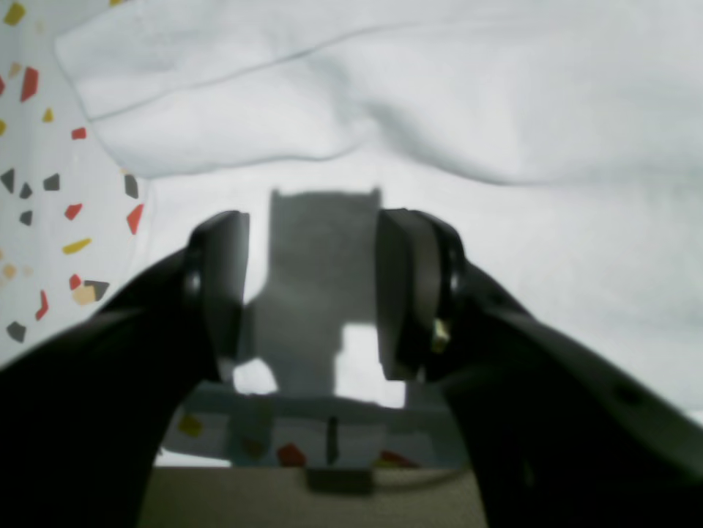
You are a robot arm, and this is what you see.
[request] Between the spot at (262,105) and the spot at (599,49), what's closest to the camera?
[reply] Pretty sure it's the spot at (599,49).
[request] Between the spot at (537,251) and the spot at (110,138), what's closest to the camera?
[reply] Pretty sure it's the spot at (537,251).
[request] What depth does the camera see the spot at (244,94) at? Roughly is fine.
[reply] About 5in from the camera.
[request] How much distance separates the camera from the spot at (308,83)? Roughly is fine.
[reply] Around 5in.
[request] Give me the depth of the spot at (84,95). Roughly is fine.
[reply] It's roughly 6in from the lens.
